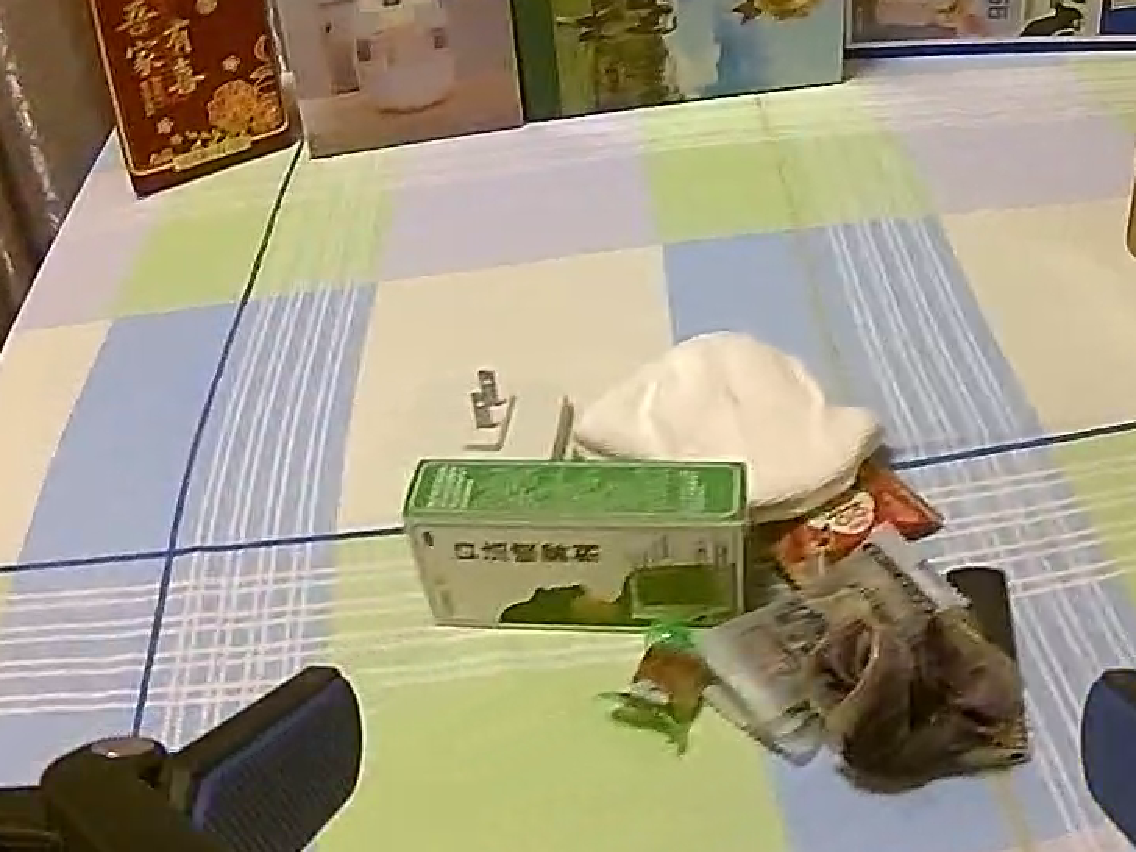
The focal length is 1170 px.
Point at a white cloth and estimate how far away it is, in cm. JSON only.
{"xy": [732, 398], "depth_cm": 43.1}
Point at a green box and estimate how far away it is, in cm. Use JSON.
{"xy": [576, 539], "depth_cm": 37.6}
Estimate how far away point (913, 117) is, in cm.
68.1
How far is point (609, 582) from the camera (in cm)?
38.8
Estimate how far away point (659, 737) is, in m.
0.368
